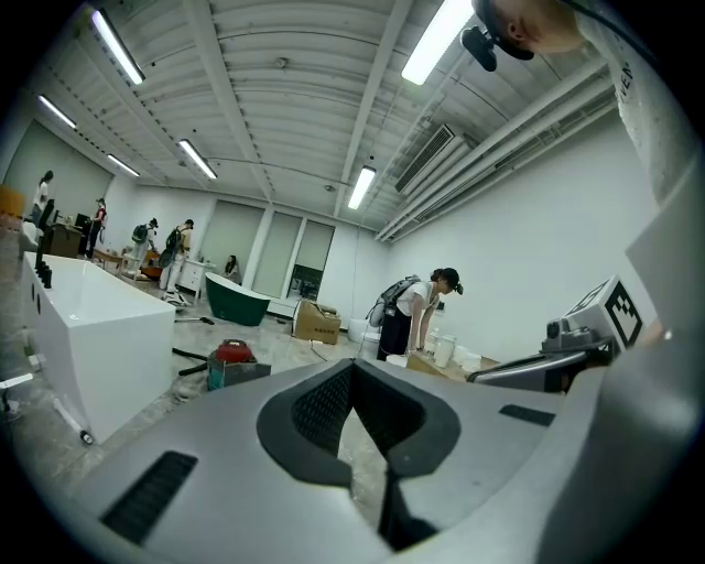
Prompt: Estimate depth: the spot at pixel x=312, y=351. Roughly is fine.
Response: Roughly 2.2 m.

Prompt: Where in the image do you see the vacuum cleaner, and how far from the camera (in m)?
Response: x=231, y=355, 0.8 m

